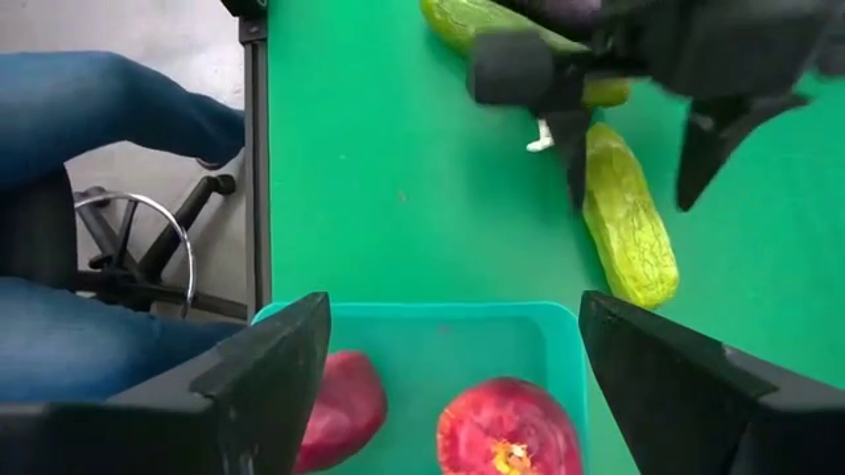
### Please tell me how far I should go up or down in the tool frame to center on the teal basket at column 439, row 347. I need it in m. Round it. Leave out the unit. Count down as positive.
0.12

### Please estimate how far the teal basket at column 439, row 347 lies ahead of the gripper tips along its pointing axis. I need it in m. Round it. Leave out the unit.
0.15

